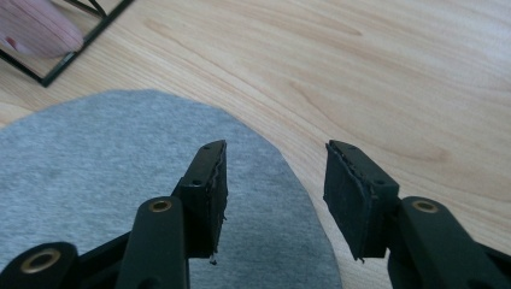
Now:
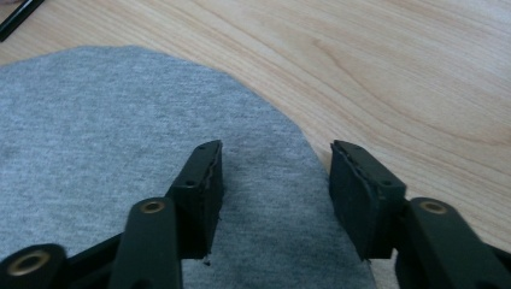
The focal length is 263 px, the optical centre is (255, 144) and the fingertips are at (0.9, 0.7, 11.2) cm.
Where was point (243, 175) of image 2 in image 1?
[236, 187]
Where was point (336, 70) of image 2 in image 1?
[308, 105]
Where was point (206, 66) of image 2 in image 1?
[207, 104]
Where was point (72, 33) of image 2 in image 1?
[102, 79]
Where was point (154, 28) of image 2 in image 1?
[166, 74]
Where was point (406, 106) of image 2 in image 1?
[362, 132]
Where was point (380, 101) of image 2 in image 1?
[342, 129]
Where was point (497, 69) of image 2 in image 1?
[430, 103]
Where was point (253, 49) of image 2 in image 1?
[243, 90]
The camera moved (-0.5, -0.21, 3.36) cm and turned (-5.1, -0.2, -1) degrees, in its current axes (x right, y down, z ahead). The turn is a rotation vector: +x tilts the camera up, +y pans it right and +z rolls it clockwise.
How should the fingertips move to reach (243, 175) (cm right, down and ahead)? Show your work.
Same point in image 1: (236, 187)
Lens distortion: small
Without the rotation = (236, 187) rotated by (5.1, 0.2, 1) degrees = (237, 163)
Parallax in y = 163 - 175 = -12 px
Pixels from centre = 163 - 144 = 19 px
Depth = (focal length * move down - pixels from centre * move ahead) / parallax = (263 * (-0.21) - 19 * 3.36) / (-12) = (-55.23 - 63.84) / (-12) = -119.07 / (-12) = 9.9 cm
Right of the camera = (x - centre x) * depth / focal length = (243 - 255) * 9.9 / 263 = -0.5 cm
Down from the camera = (y - centre y) * depth / focal length = (175 - 144) * 9.9 / 263 = 1.2 cm
Offset = (right, down, depth) - fingertips = (-0.5, 1.2, 9.9) - (0.9, 0.7, 11.2) = (-1.4, 0.5, -1.3) cm
Would the fingertips close on that exact spot? yes
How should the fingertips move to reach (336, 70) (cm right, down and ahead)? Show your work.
Same point in image 1: (308, 105)
Lens distortion: small
Without the rotation = (308, 105) rotated by (5.1, 0.2, 1) degrees = (311, 82)
Parallax in x = 311 - 336 = -25 px
Pixels from centre = 311 - 255 = 56 px
Depth = (focal length * move right - pixels from centre * move ahead) / parallax = (263 * (-0.5) - 56 * 3.36) / (-25) = (-131.5 - 188.16) / (-25) = -319.66 / (-25) = 12.8 cm
Right of the camera = (x - centre x) * depth / focal length = (336 - 255) * 12.8 / 263 = 3.9 cm
Down from the camera = (y - centre y) * depth / focal length = (70 - 144) * 12.8 / 263 = -3.6 cm
Offset = (right, down, depth) - fingertips = (3.9, -3.6, 12.8) - (0.9, 0.7, 11.2) = (3.0, -4.3, 1.6) cm
Would the fingertips close on that exact spot? no
